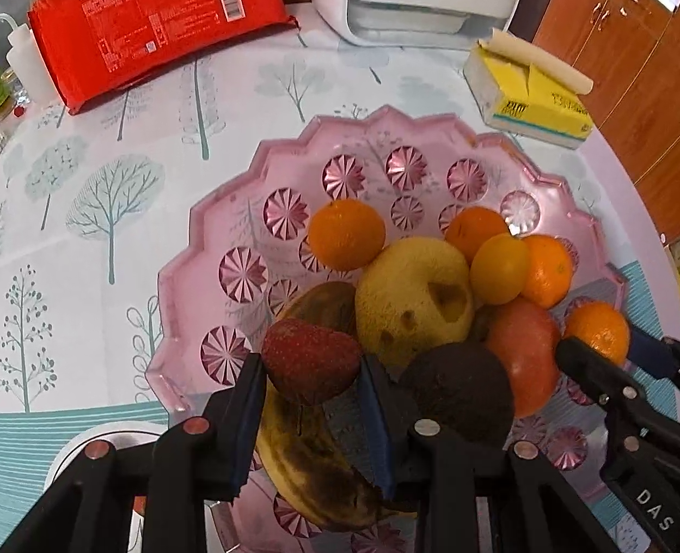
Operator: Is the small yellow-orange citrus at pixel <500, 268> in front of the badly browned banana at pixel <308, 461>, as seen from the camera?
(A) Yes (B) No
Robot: B
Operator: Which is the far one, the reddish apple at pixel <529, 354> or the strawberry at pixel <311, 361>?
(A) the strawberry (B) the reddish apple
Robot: B
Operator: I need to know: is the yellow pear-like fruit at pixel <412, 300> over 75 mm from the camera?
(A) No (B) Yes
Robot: B
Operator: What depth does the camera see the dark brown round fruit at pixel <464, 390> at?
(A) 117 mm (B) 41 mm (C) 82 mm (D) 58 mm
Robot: A
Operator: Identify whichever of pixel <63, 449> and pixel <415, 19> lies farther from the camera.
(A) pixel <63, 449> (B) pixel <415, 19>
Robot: B
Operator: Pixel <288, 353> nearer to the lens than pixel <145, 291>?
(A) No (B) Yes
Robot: B
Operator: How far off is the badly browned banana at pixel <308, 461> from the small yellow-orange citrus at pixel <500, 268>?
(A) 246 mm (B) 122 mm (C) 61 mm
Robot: B
